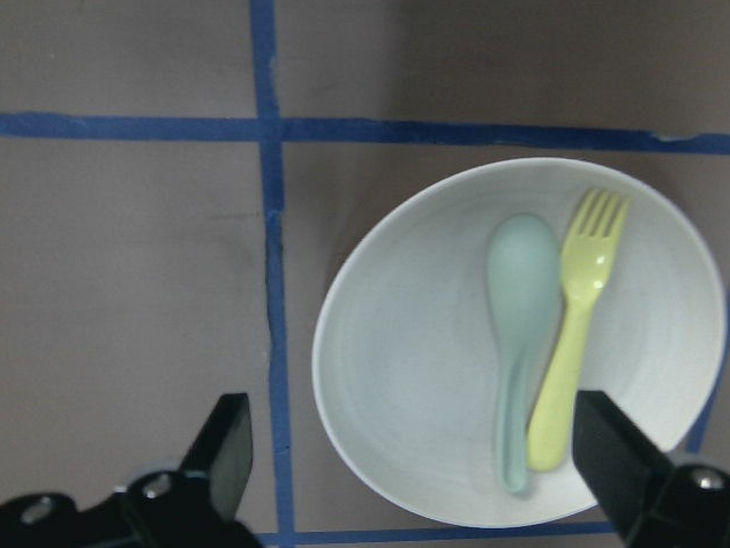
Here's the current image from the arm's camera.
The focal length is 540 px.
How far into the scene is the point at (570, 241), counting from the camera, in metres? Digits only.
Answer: 0.252
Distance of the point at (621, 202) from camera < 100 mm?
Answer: No.
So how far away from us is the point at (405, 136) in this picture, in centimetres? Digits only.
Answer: 24.0
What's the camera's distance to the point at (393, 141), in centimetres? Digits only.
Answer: 24.0
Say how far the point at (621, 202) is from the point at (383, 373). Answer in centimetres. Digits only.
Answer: 13.7
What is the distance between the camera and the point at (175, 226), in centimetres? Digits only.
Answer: 24.8
